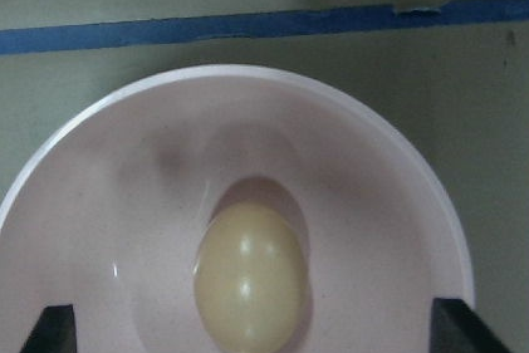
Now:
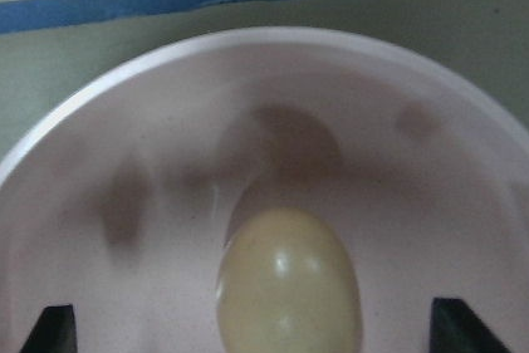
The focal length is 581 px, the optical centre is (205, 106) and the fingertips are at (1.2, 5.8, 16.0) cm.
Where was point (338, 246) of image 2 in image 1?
[291, 237]
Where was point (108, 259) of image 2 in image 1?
[111, 237]
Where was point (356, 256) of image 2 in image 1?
[309, 246]
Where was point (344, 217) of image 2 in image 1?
[302, 214]
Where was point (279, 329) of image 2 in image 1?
[241, 297]
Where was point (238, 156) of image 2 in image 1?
[219, 160]
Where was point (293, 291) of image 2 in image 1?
[254, 271]
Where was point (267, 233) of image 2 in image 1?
[235, 223]
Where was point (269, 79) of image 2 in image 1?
[245, 103]
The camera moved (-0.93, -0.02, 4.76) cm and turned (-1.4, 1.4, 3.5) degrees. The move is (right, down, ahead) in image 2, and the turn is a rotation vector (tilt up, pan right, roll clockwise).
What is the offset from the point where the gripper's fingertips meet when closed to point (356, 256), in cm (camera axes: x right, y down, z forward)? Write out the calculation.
Same point in image 1: (309, 246)
Lens distortion: small
With the camera's turn undone = (309, 246) rotated by (1.4, -1.4, -3.5) degrees = (302, 224)
Parallax in x = 302 − 356 = -54 px
Pixels from centre = 302 − 205 = 97 px
Depth = (focal length × move right − pixels from centre × move ahead) ÷ parallax = (581 × (-0.93) − 97 × 4.76) ÷ (-54) = (-540.33 − 461.72) ÷ (-54) = -1002.05 ÷ (-54) = 18.6 cm
Right of the camera = (x − centre x) × depth ÷ focal length = (356 − 205) × 18.6 ÷ 581 = 4.8 cm
Down from the camera = (y − centre y) × depth ÷ focal length = (256 − 106) × 18.6 ÷ 581 = 4.8 cm
From the fingertips = (right, down, depth) − fingertips = (4.8, 4.8, 18.6) − (1.2, 5.8, 16.0) = (3.6, -1.0, 2.6) cm
Between the fingers? no
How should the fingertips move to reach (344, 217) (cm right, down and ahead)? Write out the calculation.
Same point in image 1: (302, 214)
Lens distortion: small
With the camera's turn undone = (302, 214) rotated by (1.4, -1.4, -3.5) degrees = (293, 193)
Parallax in x = 293 − 344 = -51 px
Pixels from centre = 293 − 205 = 88 px
Depth = (focal length × move right − pixels from centre × move ahead) ÷ parallax = (581 × (-0.93) − 88 × 4.76) ÷ (-51) = (-540.33 − 418.88) ÷ (-51) = -959.21 ÷ (-51) = 18.8 cm
Right of the camera = (x − centre x) × depth ÷ focal length = (344 − 205) × 18.8 ÷ 581 = 4.5 cm
Down from the camera = (y − centre y) × depth ÷ focal length = (217 − 106) × 18.8 ÷ 581 = 3.6 cm
From the fingertips = (right, down, depth) − fingertips = (4.5, 3.6, 18.8) − (1.2, 5.8, 16.0) = (3.3, -2.2, 2.8) cm
Between the fingers? no
